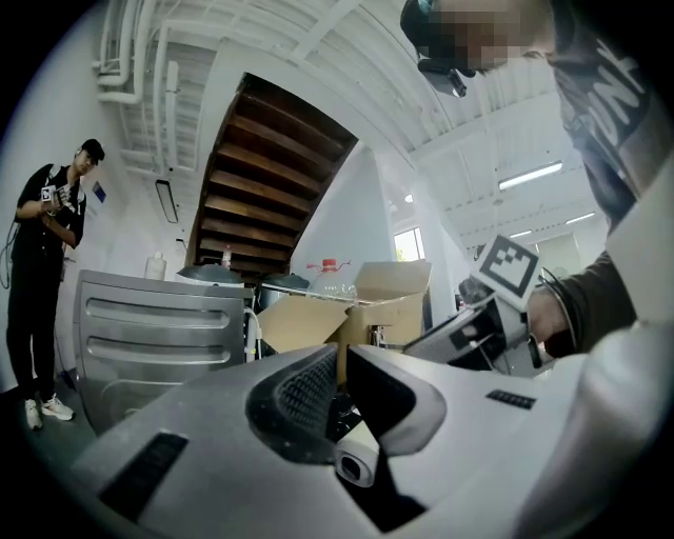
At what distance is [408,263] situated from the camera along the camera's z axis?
1.049 m

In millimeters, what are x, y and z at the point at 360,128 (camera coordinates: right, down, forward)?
(202, -1282, 1176)

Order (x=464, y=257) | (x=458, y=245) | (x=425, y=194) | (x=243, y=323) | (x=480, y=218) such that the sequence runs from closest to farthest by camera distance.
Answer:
(x=243, y=323) → (x=425, y=194) → (x=480, y=218) → (x=458, y=245) → (x=464, y=257)

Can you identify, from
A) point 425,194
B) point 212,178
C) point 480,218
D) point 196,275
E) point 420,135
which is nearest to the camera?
point 196,275

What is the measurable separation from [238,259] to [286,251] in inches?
26.23

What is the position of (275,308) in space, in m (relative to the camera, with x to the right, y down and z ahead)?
(-0.277, 0.179, 0.657)

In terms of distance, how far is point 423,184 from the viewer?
5.837 ft

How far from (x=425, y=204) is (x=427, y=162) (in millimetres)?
537

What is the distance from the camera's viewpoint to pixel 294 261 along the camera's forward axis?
7.396ft

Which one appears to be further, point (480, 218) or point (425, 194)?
point (480, 218)

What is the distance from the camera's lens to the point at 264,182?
1.470 meters

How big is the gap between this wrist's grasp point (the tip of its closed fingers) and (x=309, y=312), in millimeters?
456

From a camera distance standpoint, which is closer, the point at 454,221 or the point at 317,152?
the point at 317,152

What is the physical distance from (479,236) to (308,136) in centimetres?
527.2

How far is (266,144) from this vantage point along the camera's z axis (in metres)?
1.164

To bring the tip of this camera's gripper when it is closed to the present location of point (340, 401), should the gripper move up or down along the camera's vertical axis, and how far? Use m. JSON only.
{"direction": "down", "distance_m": 0.267}

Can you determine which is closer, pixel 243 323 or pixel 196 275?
pixel 243 323

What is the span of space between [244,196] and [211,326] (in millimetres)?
1561

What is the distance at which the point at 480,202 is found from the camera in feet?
7.884

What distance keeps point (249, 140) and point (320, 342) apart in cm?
168.9

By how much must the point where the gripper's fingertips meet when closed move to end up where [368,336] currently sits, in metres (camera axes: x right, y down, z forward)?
(0.091, 0.177, 0.398)

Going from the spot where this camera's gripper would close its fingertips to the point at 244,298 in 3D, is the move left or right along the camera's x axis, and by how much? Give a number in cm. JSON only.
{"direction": "left", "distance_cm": 27.1}

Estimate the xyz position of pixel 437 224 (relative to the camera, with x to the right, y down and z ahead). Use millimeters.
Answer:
(1160, -513, 1659)

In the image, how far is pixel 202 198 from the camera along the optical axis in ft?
3.916

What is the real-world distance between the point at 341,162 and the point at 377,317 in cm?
164.9

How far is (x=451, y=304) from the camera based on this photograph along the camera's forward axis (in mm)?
1462

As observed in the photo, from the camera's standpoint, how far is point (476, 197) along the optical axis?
230.9 cm
